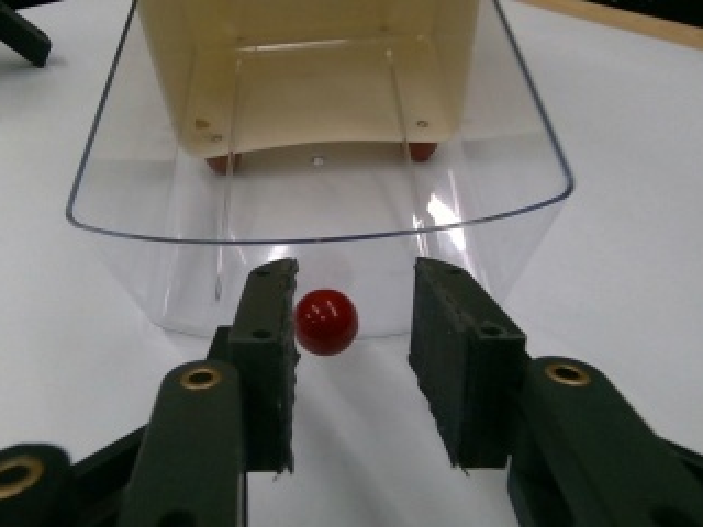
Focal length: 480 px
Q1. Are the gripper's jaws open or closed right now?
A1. The gripper is open, with a gap between its jaws.

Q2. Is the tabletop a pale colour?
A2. Yes, it's whitish.

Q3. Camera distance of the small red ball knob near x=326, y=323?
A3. 11.8 cm

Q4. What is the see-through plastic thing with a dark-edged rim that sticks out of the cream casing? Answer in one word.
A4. Drawer

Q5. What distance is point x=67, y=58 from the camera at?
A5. 34.0 cm

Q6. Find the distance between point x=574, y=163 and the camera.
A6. 23.0 cm

